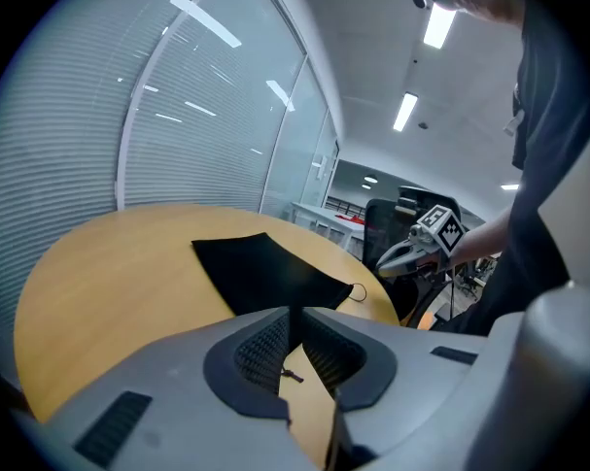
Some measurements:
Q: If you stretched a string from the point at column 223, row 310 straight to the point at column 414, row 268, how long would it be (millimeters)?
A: 365 millimeters or so.
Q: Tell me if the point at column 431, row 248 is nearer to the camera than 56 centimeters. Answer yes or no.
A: Yes
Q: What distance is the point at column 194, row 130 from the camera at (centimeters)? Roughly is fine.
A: About 57 centimeters from the camera.
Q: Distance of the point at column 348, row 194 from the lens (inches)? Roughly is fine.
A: Roughly 186 inches from the viewpoint.
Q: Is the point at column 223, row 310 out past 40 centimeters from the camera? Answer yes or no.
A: No
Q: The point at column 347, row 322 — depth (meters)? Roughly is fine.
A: I'd estimate 0.08 meters.
